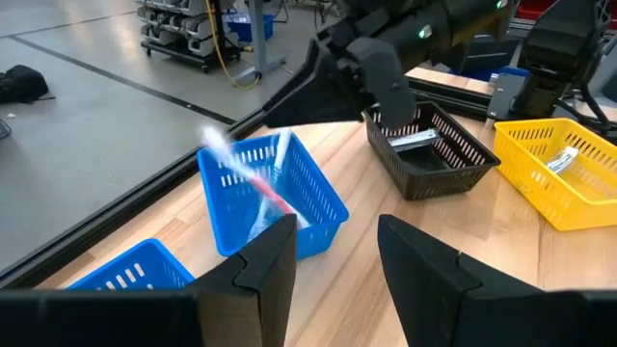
Q1. how far ahead along the gripper direction is the black bin at (442, 158)
[1] 315 millimeters [2] 643 millimeters
A1. 1

Q2. Is the pointing axis of your fingers within 40 millimeters of the blue bin at (303, 187)?
[1] Yes [2] No
A2. 2

Q3. Would a 500 millimeters advance of the TCP along its approach vector fall short of the blue bin at (303, 187)?
[1] No [2] Yes
A3. 1

Q4. Checking alignment with the black bin at (442, 158): does the arm go left or right?
[1] left [2] right
A4. 2

